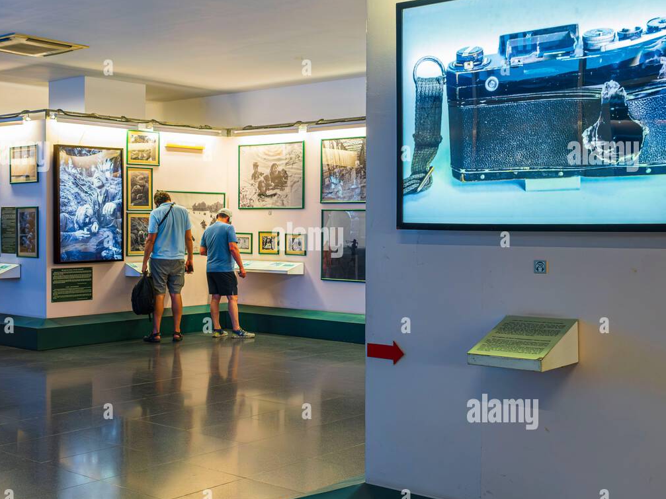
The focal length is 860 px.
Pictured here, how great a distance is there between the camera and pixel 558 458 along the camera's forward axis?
13.0 ft

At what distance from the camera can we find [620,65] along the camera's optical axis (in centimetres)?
373

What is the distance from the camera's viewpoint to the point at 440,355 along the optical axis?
4.35 m

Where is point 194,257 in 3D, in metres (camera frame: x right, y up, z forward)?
(-2.31, -0.13, 14.17)

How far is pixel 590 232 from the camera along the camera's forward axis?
3861mm

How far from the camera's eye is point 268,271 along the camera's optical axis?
44.2 ft

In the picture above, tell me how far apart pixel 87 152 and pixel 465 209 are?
30.0ft

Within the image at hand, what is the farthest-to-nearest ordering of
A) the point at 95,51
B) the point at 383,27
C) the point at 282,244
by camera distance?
the point at 282,244, the point at 95,51, the point at 383,27

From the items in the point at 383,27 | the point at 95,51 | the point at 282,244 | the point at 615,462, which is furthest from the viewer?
the point at 282,244

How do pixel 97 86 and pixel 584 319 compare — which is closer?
pixel 584 319

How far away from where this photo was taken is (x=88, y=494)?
5.34 m

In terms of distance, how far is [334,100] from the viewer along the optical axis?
13665 mm

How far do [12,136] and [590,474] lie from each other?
10.6m

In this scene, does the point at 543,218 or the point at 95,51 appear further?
the point at 95,51

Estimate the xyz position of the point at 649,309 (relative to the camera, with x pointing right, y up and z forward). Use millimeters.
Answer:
(1354, -258, 3703)

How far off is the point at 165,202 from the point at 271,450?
649 cm

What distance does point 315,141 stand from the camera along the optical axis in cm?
1322

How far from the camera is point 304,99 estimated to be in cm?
1407

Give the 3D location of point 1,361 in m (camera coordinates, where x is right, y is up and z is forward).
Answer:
(-4.06, -1.38, 10.35)

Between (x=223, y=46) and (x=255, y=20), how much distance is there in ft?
5.03

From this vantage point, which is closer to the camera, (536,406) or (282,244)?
(536,406)

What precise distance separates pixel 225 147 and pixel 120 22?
15.8 ft

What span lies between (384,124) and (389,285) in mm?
850
